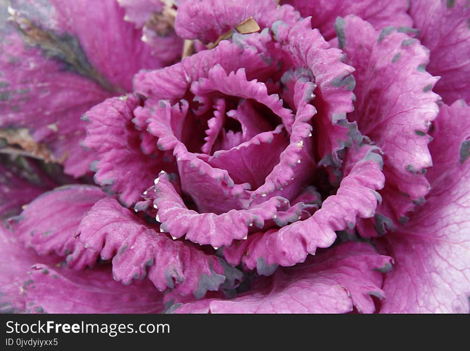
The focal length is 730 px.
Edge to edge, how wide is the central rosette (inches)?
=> 4.5
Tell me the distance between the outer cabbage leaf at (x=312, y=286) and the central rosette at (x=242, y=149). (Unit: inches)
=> 2.3
